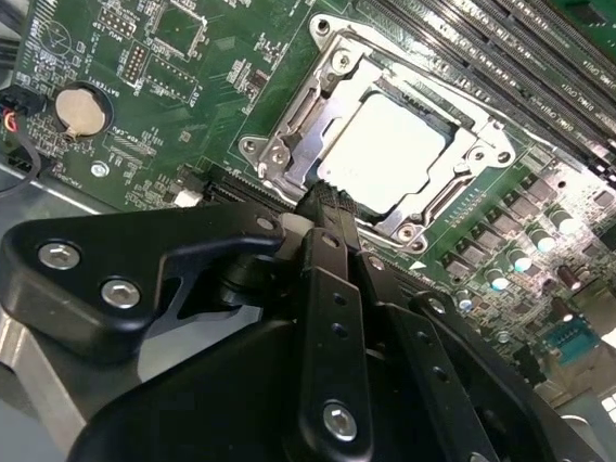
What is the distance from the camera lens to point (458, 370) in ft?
0.341

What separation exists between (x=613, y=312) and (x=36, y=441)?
9.46 inches

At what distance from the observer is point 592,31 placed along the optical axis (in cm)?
15.0

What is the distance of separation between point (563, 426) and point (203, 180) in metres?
0.145

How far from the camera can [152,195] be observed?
0.199 metres

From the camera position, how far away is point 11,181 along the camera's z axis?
0.182 m

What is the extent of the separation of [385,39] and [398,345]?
0.118 metres

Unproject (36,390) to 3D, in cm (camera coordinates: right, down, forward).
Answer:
(-4.3, 2.6, 6.7)

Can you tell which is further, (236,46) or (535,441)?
(236,46)

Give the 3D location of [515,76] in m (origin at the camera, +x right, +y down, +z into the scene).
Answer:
(0.080, -0.059, 0.167)

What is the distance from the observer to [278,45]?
163mm

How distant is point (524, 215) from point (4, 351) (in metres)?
0.195

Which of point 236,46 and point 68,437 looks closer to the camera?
point 68,437

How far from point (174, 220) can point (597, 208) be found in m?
0.194

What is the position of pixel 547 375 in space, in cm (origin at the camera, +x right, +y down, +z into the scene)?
(12.8, 7.8, 23.2)

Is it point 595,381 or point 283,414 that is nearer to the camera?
point 283,414

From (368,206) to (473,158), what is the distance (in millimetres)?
48

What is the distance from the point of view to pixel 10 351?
0.070m

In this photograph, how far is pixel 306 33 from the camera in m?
0.161

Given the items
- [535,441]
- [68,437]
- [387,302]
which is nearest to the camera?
[68,437]

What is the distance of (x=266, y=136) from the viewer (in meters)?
0.183

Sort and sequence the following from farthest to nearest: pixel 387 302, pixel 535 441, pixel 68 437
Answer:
pixel 387 302
pixel 535 441
pixel 68 437

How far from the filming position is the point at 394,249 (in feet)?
0.697
